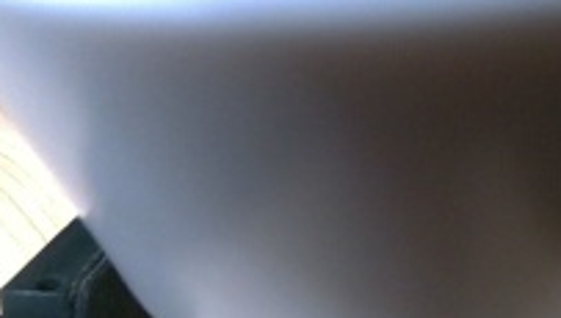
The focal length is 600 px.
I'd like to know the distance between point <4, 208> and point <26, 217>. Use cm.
I get 0.8 centimetres.
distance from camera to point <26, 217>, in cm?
I'd say 17.6 centimetres.
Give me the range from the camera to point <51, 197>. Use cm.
It's roughly 18.0 centimetres from the lens.
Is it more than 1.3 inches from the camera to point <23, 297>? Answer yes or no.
Yes
